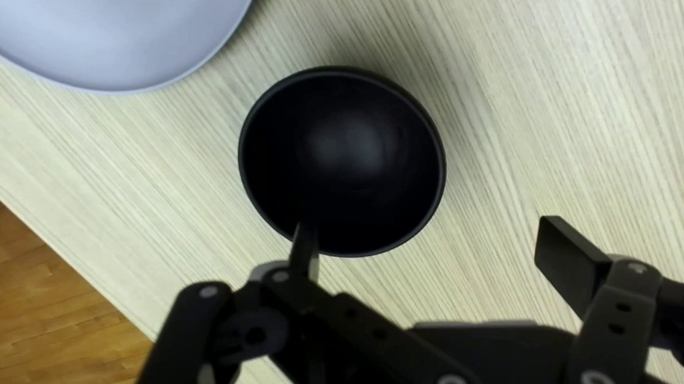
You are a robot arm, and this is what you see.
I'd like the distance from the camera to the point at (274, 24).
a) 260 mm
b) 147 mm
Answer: a) 260 mm
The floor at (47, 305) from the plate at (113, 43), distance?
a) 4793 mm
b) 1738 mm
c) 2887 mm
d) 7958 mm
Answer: b) 1738 mm
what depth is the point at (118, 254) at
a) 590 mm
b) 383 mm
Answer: b) 383 mm
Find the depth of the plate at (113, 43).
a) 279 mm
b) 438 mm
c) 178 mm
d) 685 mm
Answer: a) 279 mm
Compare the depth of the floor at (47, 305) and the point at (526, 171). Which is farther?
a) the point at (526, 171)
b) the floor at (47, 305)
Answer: b) the floor at (47, 305)
